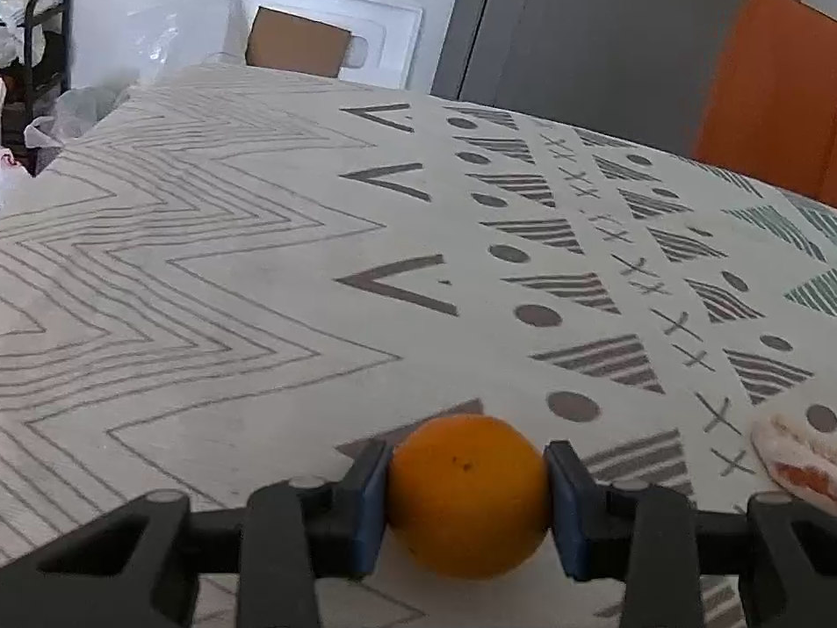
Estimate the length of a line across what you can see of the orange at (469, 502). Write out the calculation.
True size: about 3.6 cm
Edge pixels: (469, 414), (469, 581)
Apparent size = 581 - 414 = 167 px
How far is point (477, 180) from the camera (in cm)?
33.2
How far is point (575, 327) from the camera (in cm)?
24.5
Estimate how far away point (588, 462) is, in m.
0.191
